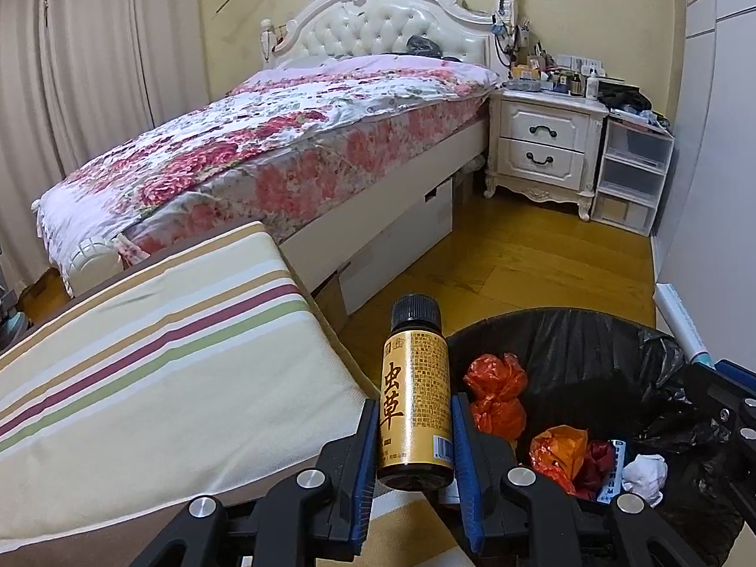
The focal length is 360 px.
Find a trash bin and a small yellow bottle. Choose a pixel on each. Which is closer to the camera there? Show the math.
Trash bin: at (604, 375), depth ≈ 28.6 cm
Small yellow bottle: at (414, 383), depth ≈ 11.0 cm
Compare the depths: 11.0 < 28.6
Answer: small yellow bottle
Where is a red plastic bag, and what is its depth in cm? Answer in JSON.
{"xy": [496, 383], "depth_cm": 27.1}
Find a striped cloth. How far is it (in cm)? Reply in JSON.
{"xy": [198, 375], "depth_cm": 17.6}
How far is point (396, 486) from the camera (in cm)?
10.3
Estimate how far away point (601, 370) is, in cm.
28.8
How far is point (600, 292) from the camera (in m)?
1.167
